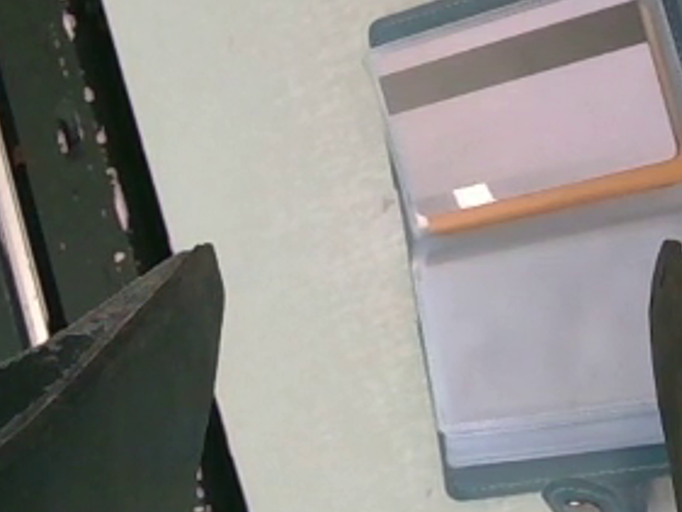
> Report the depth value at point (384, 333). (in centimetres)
35.3
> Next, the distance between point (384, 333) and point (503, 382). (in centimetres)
4.9
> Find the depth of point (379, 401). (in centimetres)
35.5
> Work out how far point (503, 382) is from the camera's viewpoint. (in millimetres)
321
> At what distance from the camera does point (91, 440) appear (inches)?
3.8
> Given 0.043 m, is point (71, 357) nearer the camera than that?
No.
